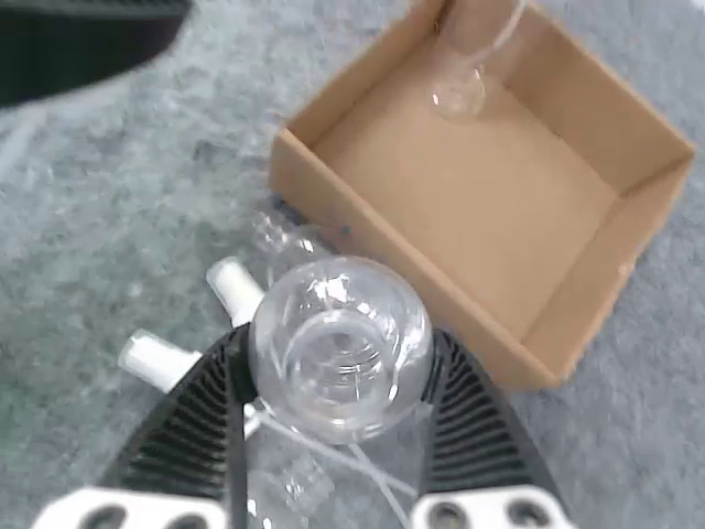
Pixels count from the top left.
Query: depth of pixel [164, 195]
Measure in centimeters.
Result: approx. 24.6 cm
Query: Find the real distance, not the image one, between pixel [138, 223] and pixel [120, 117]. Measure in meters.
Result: approx. 0.057 m
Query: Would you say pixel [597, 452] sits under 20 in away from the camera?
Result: yes
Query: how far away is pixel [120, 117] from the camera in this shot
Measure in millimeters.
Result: approx. 252 mm
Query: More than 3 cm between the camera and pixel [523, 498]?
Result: yes
